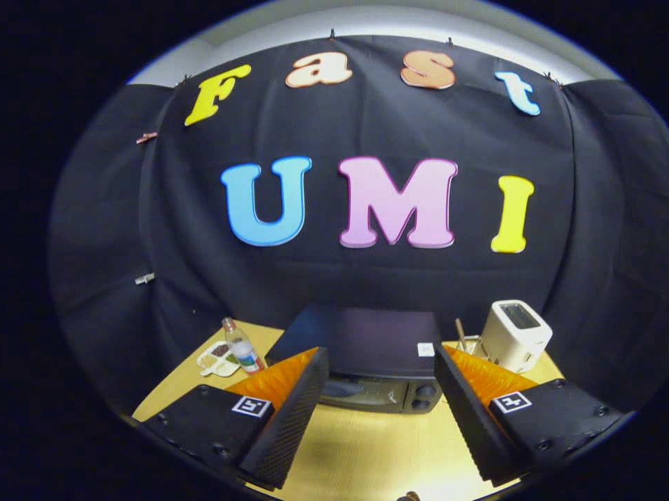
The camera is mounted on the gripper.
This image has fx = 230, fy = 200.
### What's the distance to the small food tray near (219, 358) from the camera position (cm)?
52.5 cm from the camera.

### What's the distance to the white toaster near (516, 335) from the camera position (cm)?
34.4 cm from the camera.

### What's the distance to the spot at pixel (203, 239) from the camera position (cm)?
77.7 cm from the camera.

